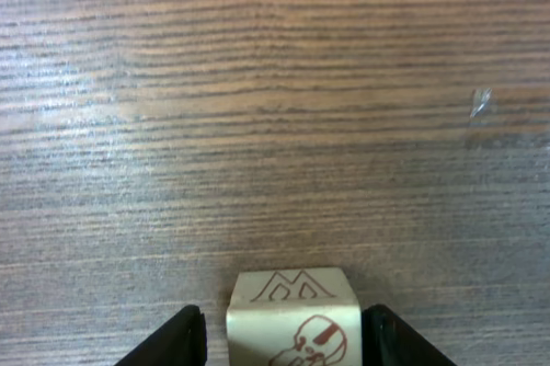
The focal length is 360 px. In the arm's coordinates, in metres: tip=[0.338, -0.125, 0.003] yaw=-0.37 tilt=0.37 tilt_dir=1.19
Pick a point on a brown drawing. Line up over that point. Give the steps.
Brown drawing: pixel (299, 365)
Spot straight below the gripper: (285, 323)
Error right in the image ≈ 0.003 m
Error up in the image ≈ -0.003 m
Image right, in the arm's axes = (cos(yaw), sin(yaw)) = (cos(-0.37), sin(-0.37)) = (0.932, -0.362)
Image up, in the arm's axes = (-sin(yaw), cos(yaw)) = (0.362, 0.932)
Move = error right × image right + error up × image up = 0.003 × (0.932, -0.362) + (-0.003) × (0.362, 0.932) = (0.002, -0.004) m
Target = tip + move = (0.338, -0.125) + (0.002, -0.004) = (0.340, -0.129) m
Distance to move = √(0.002² + (-0.004)²) = 0.004 m
Lined up to begin with (within 0.02 m)? 0.004 < 0.02, so yes
